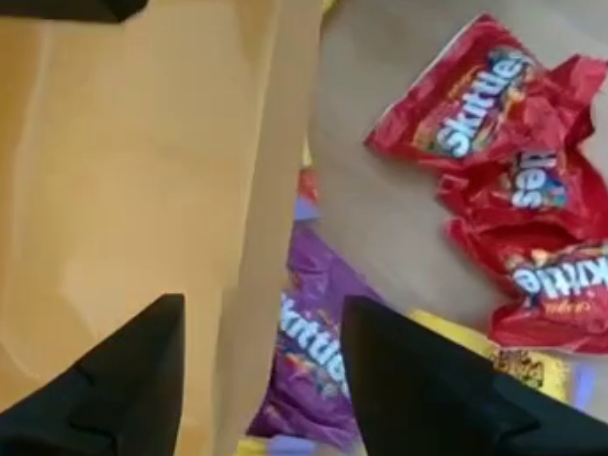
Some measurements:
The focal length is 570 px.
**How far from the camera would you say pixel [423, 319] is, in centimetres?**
25.9 centimetres

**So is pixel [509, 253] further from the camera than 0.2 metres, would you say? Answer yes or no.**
yes

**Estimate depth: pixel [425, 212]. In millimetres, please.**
272 millimetres

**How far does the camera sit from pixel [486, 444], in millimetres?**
65 millimetres

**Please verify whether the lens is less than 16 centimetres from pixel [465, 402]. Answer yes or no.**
yes

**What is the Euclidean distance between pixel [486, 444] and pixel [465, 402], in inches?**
0.2 inches

